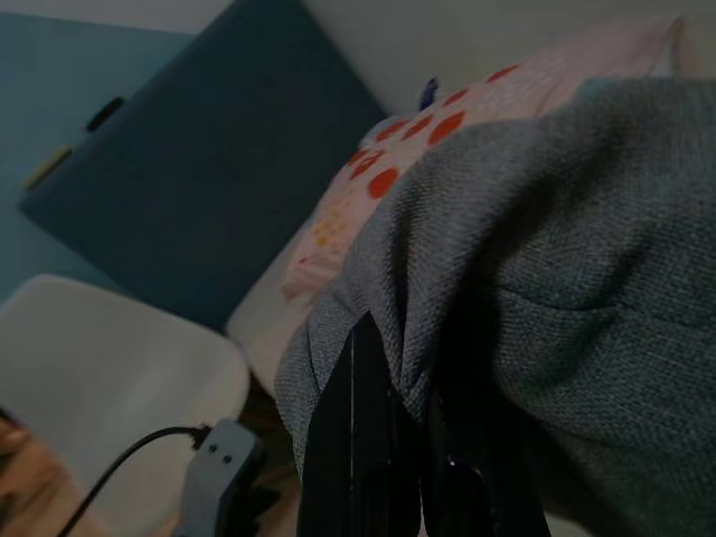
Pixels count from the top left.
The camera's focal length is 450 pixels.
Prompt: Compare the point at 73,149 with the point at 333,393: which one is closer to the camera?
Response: The point at 333,393.

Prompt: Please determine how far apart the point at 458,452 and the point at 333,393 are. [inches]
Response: 0.9 inches.

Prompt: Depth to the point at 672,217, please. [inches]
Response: 2.6 inches.

